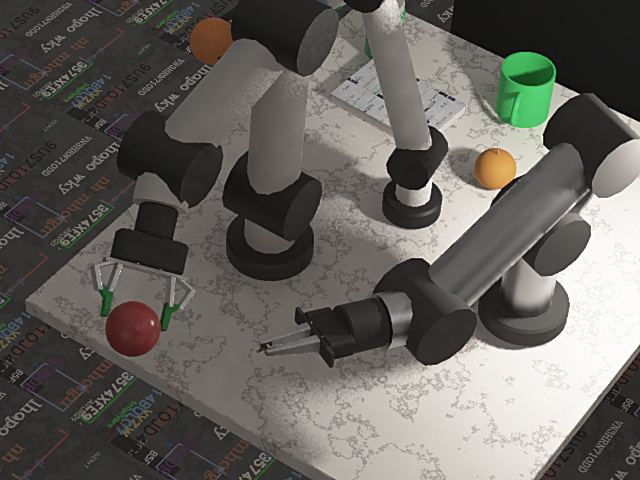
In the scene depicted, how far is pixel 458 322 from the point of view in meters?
2.66

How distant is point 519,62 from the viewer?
323.2 cm

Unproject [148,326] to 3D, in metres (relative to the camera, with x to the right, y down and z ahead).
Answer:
(-0.235, 0.119, 2.666)

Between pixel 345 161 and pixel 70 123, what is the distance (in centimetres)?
142.9

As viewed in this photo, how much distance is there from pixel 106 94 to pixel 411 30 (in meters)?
1.30

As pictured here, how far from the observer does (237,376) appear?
9.232ft

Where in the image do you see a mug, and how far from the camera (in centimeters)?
[525, 89], 316.3 centimeters

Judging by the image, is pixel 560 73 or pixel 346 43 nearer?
pixel 346 43

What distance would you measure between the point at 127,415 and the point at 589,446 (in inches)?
36.10

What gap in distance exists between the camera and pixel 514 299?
2.86 metres

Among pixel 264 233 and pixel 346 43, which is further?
pixel 346 43

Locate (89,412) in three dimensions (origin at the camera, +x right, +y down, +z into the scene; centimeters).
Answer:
(-45.6, 34.1, 384.2)

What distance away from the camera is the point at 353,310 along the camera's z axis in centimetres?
262.6

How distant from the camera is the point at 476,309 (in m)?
2.93

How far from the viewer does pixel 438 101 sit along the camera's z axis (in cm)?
322.9

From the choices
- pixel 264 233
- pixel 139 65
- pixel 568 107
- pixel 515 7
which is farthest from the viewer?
pixel 139 65

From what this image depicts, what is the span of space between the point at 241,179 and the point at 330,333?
36.2 cm

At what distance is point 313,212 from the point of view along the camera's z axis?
292.5cm
